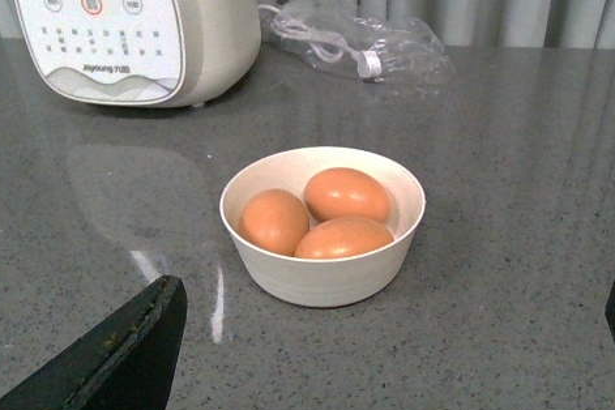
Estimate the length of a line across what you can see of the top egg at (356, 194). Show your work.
Actual size ~ 5.3 cm
Edges: (304, 193), (388, 195)
Size in the image = sqrt((388 - 304)**2 + (195 - 193)**2) = 84 px
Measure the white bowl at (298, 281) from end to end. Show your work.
Actual size ~ 10.9 cm
Edges: (226, 226), (417, 226)
Size in the image = 417 - 226 = 191 px
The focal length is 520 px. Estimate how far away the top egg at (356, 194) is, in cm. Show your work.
Distance = focal length * actual size / size in the image = 520 * 5.3 / 84 = 32.8 cm
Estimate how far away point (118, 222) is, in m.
0.361
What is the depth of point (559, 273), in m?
0.316
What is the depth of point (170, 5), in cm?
43.5
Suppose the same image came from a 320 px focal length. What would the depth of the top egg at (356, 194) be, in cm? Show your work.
Distance = focal length * actual size / size in the image = 320 * 5.3 / 84 = 20.2 cm
